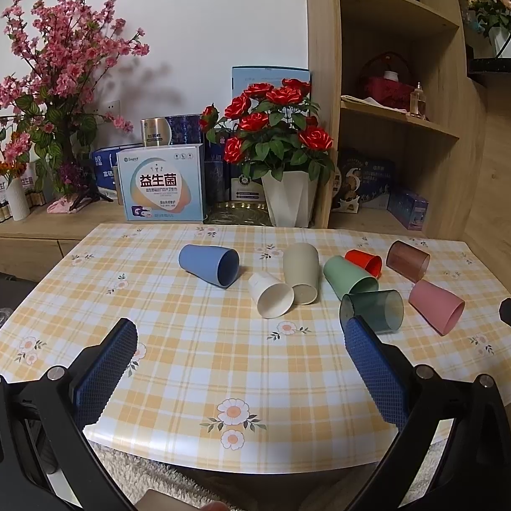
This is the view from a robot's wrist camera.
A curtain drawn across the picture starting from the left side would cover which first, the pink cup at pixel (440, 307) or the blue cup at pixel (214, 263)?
The blue cup.
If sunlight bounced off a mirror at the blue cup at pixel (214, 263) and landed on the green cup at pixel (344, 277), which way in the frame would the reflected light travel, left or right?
Right.
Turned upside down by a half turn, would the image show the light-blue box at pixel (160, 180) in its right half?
Yes.
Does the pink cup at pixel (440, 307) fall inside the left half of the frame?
No.
